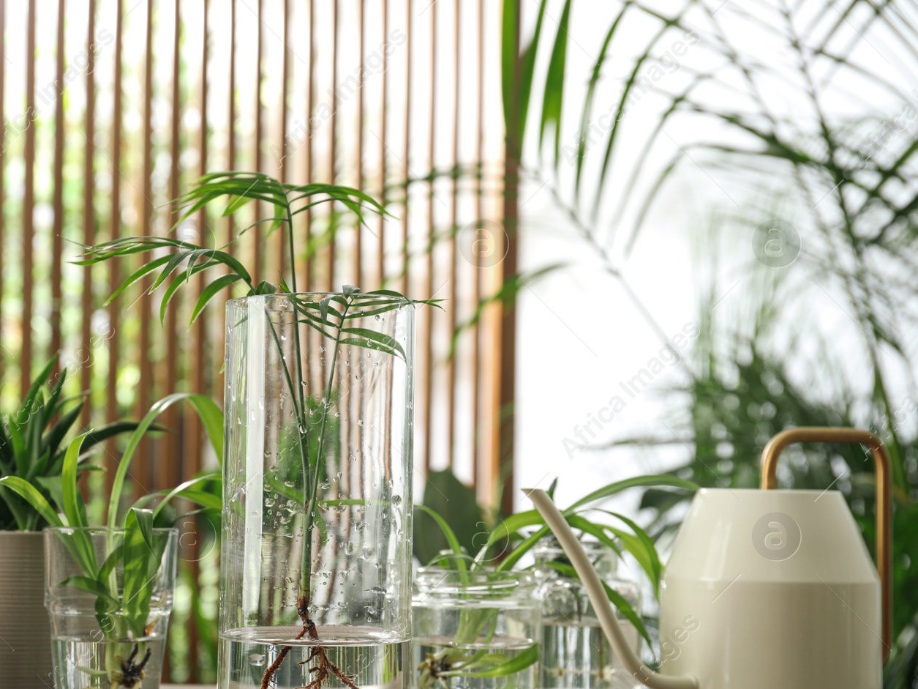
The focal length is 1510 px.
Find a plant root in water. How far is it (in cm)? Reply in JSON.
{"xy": [314, 683], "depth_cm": 84.4}
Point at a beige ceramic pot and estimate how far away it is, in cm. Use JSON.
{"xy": [1, 620], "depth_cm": 98.4}
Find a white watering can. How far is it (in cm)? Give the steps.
Position in the image: (765, 600)
Edges: (607, 635), (888, 572)
Apparent size = √((888 - 607)² + (635 - 572)²) = 288 px
True size ≈ 18.1 cm
Distance = focal length · true size / apparent size = 1510 · 18.1 / 288 = 94.9 cm
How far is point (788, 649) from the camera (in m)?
0.939
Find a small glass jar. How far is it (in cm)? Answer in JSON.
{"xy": [104, 626], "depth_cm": 92.1}
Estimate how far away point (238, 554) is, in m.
0.868
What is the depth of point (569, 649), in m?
1.040
